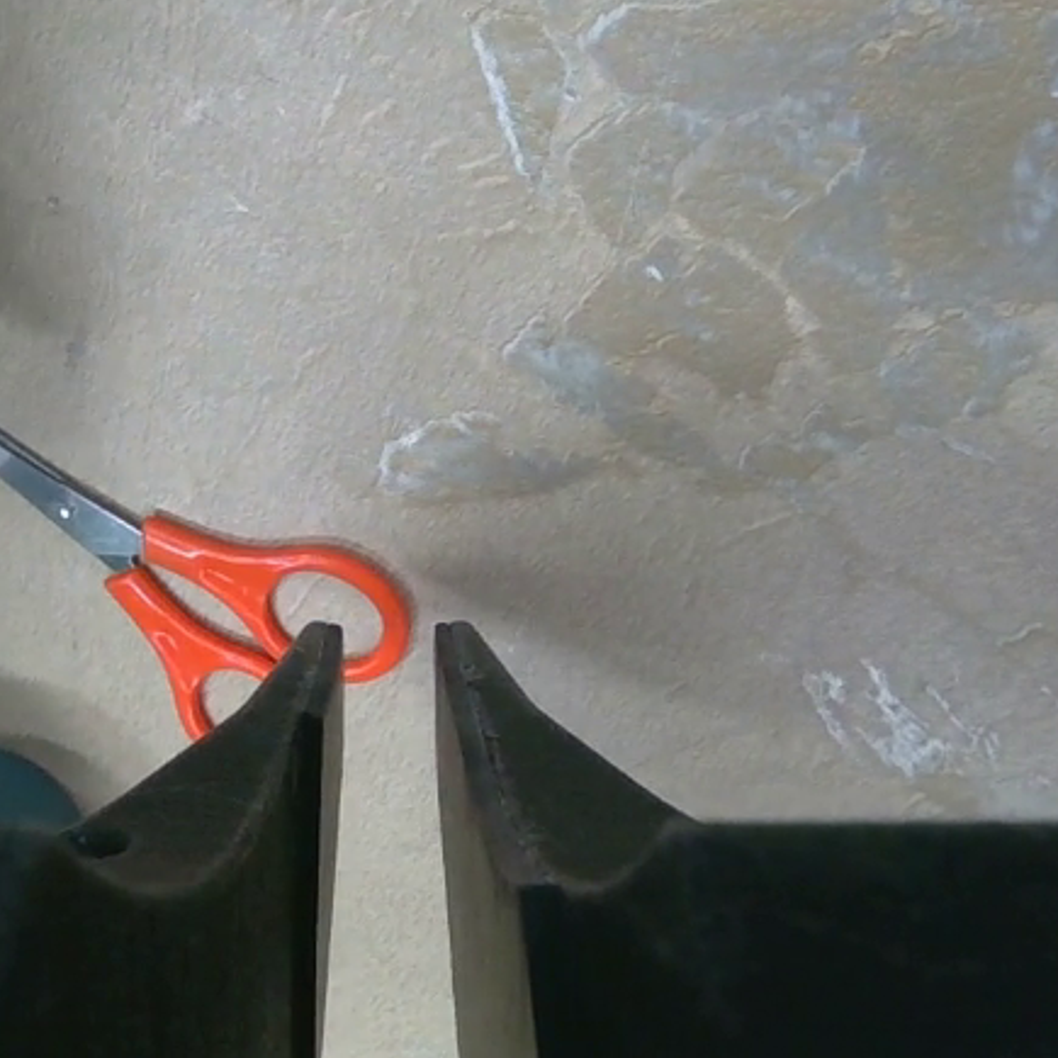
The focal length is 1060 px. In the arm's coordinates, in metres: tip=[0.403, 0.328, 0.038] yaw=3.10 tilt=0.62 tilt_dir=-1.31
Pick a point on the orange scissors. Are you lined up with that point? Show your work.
Orange scissors: at (239, 570)
Spot straight below the gripper: (417, 586)
Offset right in the image ≈ -0.029 m
Offset up in the image ≈ 0.002 m
Image right, in the arm's axes = (cos(yaw), sin(yaw)) = (cos(3.10), sin(3.10)) = (-0.999, 0.042)
Image up, in the arm's axes = (-sin(yaw), cos(yaw)) = (-0.042, -0.999)
Move = offset right × image right + offset up × image up = -0.029 × (-0.999, 0.042) + 0.002 × (-0.042, -0.999) = (0.029, -0.003) m
Goal = tip + move = (0.403, 0.328) + (0.029, -0.003) = (0.432, 0.325) m
Length of the move = √(0.029² + (-0.003)²) = 0.029 m
Lined up (within 0.02 m)? 0.029 ≥ 0.02, so no
